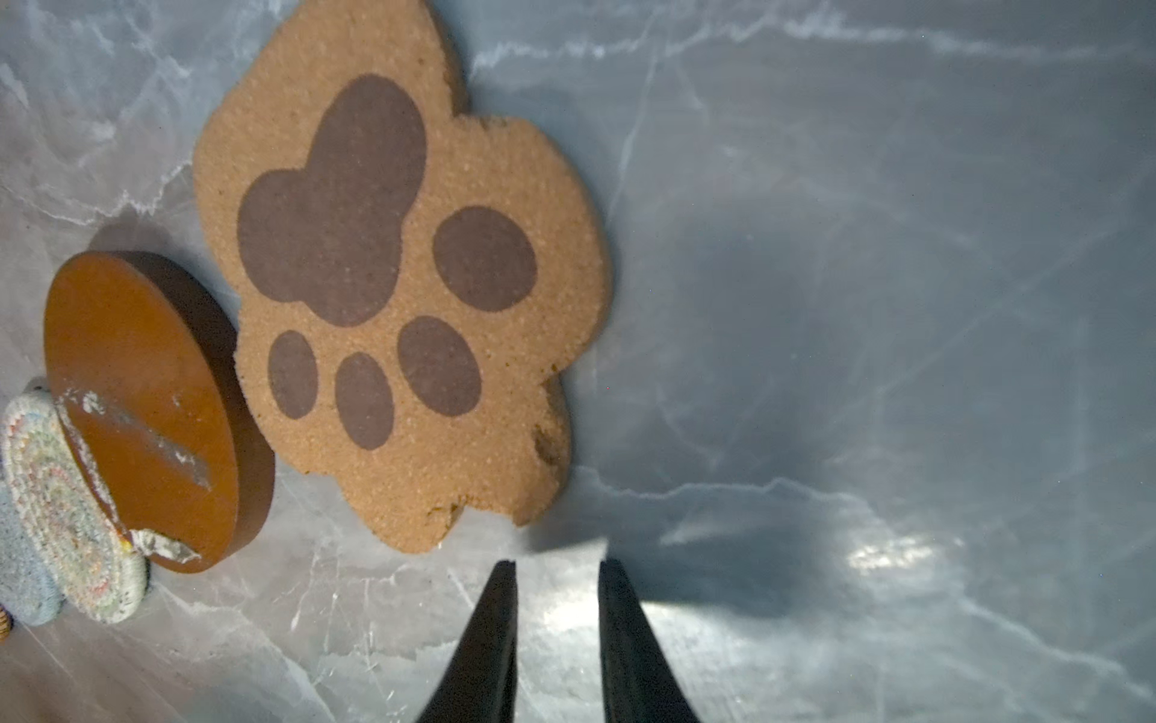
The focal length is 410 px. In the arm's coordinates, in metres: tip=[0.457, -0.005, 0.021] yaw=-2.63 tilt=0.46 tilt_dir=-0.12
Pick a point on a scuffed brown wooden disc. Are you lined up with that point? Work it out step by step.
Scuffed brown wooden disc: pixel (174, 455)
Going straight down, the gripper lands at: (569, 562)
Gap right in the picture ≈ -0.136 m
Gap up in the picture ≈ 0.009 m
Picture right, in the arm's axes = (cos(yaw), sin(yaw)) = (cos(-2.63), sin(-2.63)) = (-0.872, -0.490)
Picture up, in the arm's axes = (-sin(yaw), cos(yaw)) = (0.490, -0.872)
Move = gap right · picture right + gap up · picture up = -0.136 · (-0.872, -0.490) + 0.009 · (0.490, -0.872) = (0.123, 0.059) m
Target = tip + move = (0.457, -0.005) + (0.123, 0.059) = (0.580, 0.054) m
Distance to move = √(0.123² + 0.059²) = 0.136 m
Lined up (within 0.02 m)? 0.136 ≥ 0.02, so no
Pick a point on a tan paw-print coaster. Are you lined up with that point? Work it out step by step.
Tan paw-print coaster: pixel (403, 234)
Going straight down, the gripper lands at: (569, 562)
Gap right in the picture ≈ -0.037 m
Gap up in the picture ≈ 0.073 m
Picture right, in the arm's axes = (cos(yaw), sin(yaw)) = (cos(-2.63), sin(-2.63)) = (-0.872, -0.490)
Picture up, in the arm's axes = (-sin(yaw), cos(yaw)) = (0.490, -0.872)
Move = gap right · picture right + gap up · picture up = -0.037 · (-0.872, -0.490) + 0.073 · (0.490, -0.872) = (0.068, -0.046) m
Target = tip + move = (0.457, -0.005) + (0.068, -0.046) = (0.525, -0.051) m
Distance to move = √(0.068² + (-0.046)²) = 0.082 m
Lined up (within 0.02 m)? 0.082 ≥ 0.02, so no
